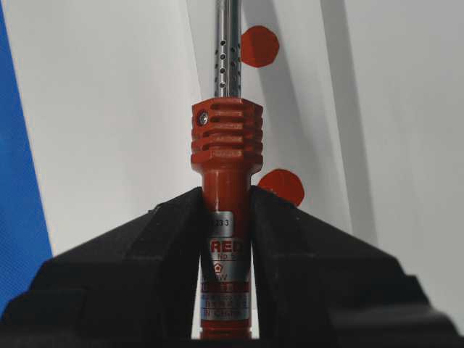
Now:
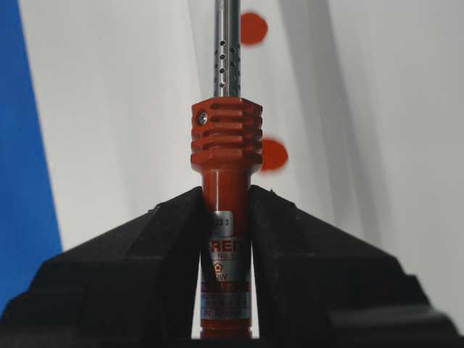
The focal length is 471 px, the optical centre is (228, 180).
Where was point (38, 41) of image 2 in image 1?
[26, 63]
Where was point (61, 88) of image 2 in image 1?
[52, 114]
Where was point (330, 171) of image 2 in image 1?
[351, 201]
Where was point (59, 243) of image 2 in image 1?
hidden
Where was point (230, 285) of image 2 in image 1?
moved
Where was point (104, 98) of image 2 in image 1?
[99, 125]
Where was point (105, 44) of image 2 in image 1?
[99, 64]
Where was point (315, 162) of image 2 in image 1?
[335, 197]
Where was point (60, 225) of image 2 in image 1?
hidden
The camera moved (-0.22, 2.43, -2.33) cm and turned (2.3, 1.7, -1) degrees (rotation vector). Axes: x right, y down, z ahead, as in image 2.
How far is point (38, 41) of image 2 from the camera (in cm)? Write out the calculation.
Match in image 1: (26, 63)
Lens distortion: small
With the camera's turn undone = (26, 63) rotated by (-2.3, -1.7, 1) degrees = (13, 78)
Parallax in y = 78 - 41 = 37 px
Pixels from centre = 78 - 180 = -102 px
Depth = (focal length * move down - pixels from centre * move ahead) / parallax = (471 * 2.43 - (-102) * (-2.33)) / 37 = (1144.53 - 237.66) / 37 = 906.87 / 37 = 24.5 cm
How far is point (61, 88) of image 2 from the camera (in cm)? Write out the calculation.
Match in image 1: (52, 114)
Lens distortion: small
With the camera's turn undone = (52, 114) rotated by (-2.3, -1.7, 1) degrees = (38, 129)
Parallax in y = 129 - 88 = 41 px
Pixels from centre = 129 - 180 = -51 px
Depth = (focal length * move down - pixels from centre * move ahead) / parallax = (471 * 2.43 - (-51) * (-2.33)) / 41 = (1144.53 - 118.83) / 41 = 1025.7 / 41 = 25.0 cm
